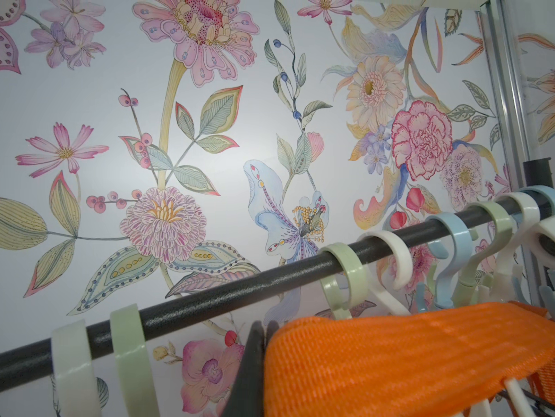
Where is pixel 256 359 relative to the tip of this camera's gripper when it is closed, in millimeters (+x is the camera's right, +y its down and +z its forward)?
(-2, -4, -22)

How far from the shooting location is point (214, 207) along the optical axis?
1.076ft

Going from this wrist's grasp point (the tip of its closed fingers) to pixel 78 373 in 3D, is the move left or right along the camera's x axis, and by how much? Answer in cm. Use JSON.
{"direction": "left", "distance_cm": 8.4}

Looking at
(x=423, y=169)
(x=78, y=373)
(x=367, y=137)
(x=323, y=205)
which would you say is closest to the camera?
(x=78, y=373)

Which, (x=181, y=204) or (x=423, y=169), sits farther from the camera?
(x=423, y=169)

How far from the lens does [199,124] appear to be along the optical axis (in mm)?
324

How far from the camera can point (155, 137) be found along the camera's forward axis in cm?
30.2

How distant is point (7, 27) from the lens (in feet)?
0.807

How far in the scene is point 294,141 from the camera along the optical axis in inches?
14.88

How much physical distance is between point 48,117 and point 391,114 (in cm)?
52.8

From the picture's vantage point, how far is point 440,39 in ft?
1.656

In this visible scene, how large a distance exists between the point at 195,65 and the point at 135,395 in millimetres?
353

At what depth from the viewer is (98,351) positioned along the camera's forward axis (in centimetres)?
11.4

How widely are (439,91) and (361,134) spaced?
0.226 m

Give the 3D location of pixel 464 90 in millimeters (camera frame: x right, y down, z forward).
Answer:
(406, -241, 523)

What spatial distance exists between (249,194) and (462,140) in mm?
483

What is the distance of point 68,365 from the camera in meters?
0.102

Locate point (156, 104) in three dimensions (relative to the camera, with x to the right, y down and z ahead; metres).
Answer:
(-0.163, -0.132, 0.304)

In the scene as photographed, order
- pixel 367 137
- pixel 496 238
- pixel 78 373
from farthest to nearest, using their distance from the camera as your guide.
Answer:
pixel 367 137 → pixel 496 238 → pixel 78 373

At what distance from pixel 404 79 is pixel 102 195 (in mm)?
549

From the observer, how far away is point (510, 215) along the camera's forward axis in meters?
0.241

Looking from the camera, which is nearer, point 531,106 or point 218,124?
point 218,124

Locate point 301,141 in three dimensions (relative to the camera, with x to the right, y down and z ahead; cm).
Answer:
(3.8, -10.2, 38.2)

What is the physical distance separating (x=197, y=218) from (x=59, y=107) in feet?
0.663

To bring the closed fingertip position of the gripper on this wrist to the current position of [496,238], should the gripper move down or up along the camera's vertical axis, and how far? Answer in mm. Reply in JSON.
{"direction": "up", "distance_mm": 23}

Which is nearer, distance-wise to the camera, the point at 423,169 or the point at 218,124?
the point at 218,124

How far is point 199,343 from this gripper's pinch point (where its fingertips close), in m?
0.267
